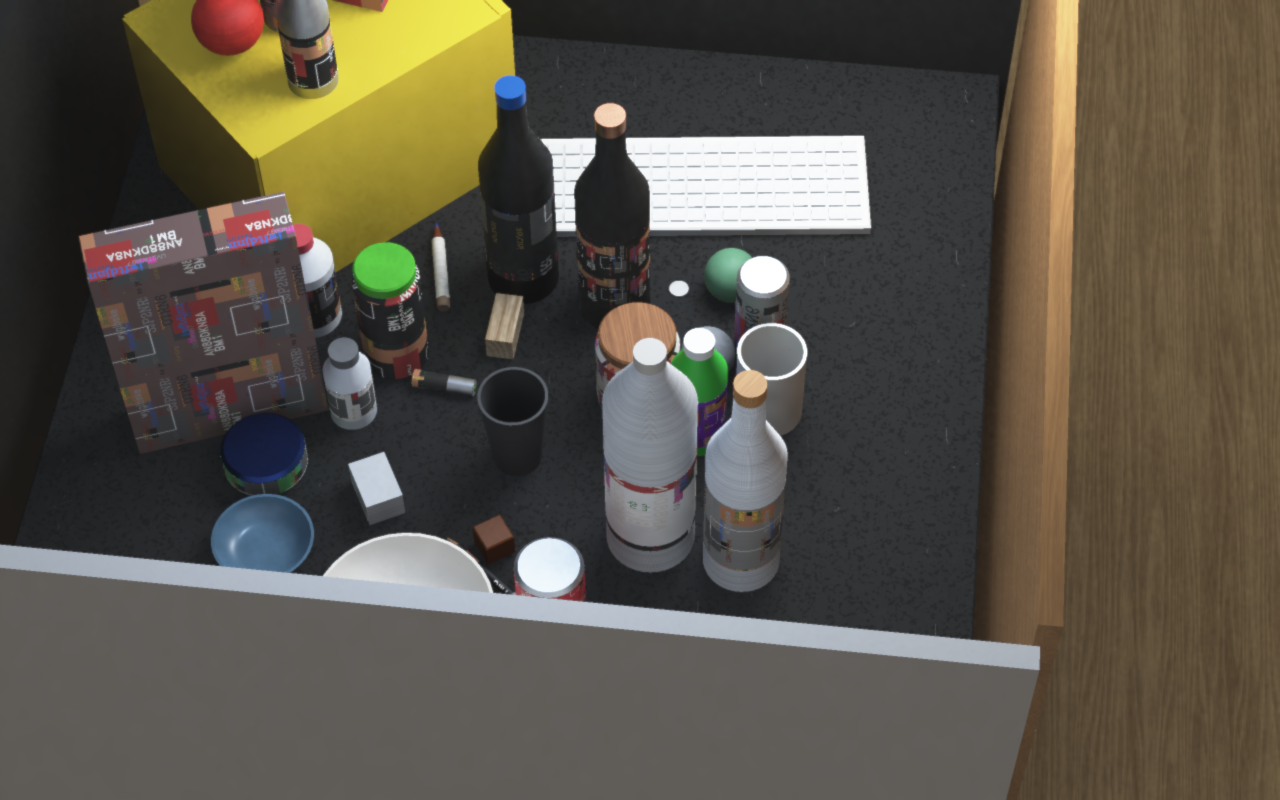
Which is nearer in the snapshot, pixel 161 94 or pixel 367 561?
pixel 367 561

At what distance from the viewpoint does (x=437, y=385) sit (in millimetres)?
2610

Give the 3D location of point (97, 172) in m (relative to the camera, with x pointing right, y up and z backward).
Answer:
(-0.611, 0.256, -2.855)

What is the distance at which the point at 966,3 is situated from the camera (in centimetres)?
277.9

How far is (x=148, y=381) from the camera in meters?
2.488

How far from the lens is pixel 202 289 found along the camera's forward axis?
2397mm

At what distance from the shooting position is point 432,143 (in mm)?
2671

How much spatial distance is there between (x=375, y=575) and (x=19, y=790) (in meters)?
0.409

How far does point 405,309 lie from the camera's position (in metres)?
2.537

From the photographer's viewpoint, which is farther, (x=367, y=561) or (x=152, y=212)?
(x=152, y=212)

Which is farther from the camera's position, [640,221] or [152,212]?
[152,212]

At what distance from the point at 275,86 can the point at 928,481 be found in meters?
0.769

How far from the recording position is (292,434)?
2551 millimetres

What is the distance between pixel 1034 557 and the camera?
209.4 cm

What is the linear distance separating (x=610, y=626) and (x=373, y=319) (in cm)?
74.1

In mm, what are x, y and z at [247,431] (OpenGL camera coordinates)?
(-396, -32, -2553)

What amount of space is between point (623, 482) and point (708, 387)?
0.160 metres
